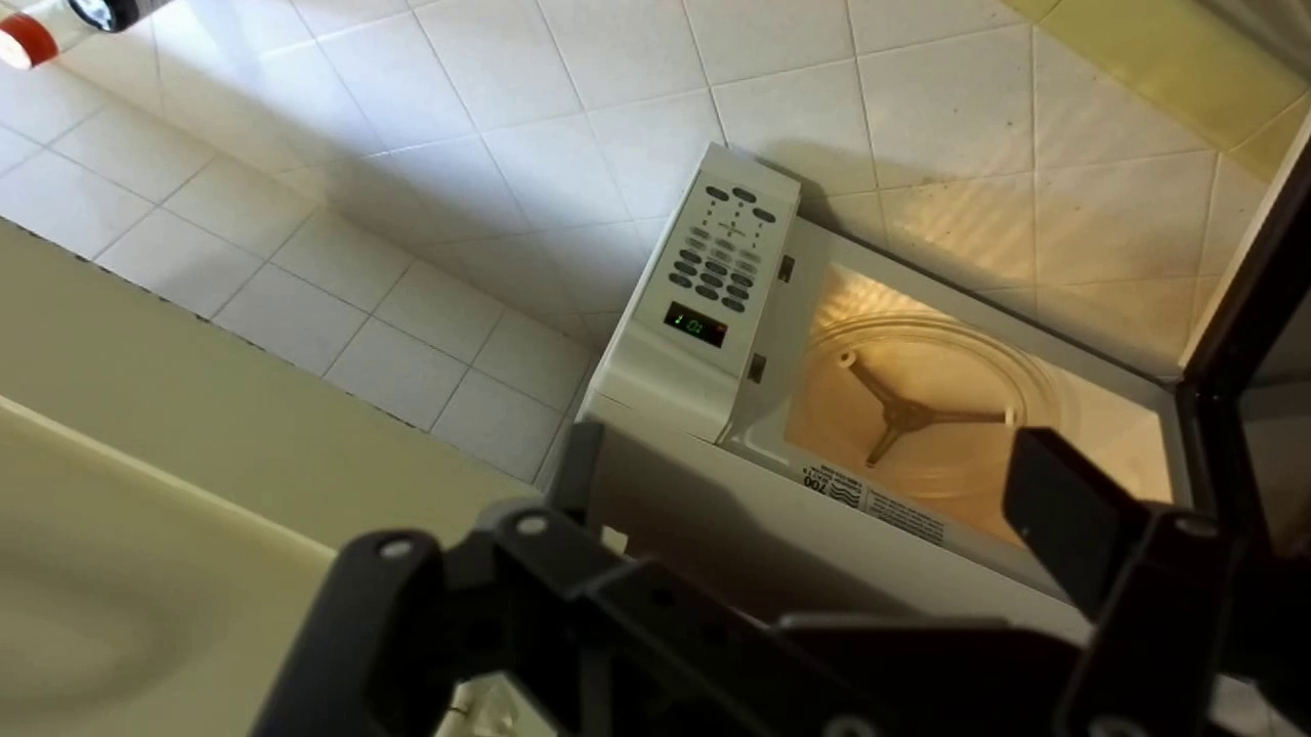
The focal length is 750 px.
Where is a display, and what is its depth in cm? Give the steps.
Location: (684, 318)
Opposite edges: (668, 311), (724, 337)
Size in pixels = √((724 - 668)² + (337 - 311)²) = 62 px
True size ≈ 3.8 cm
Distance = focal length · true size / size in pixels = 750 · 3.8 / 62 = 46.0 cm
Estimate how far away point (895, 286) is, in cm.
58.4
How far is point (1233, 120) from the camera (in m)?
0.467
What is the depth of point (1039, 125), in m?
0.507
